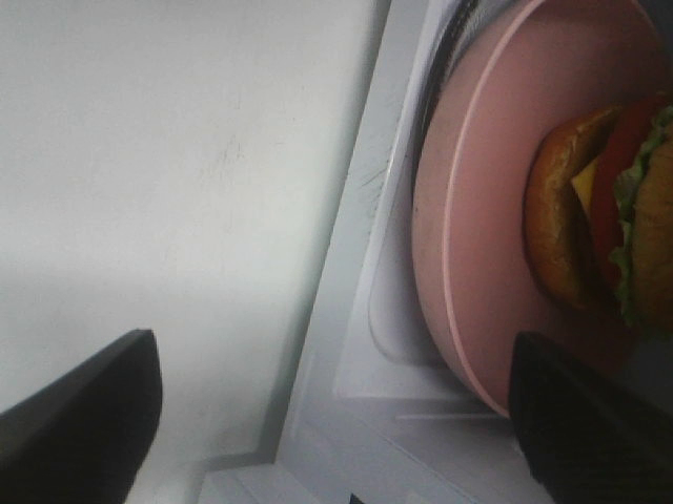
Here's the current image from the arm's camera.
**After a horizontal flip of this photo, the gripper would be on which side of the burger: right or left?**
Right.

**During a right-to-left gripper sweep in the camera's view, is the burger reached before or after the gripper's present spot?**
Before.

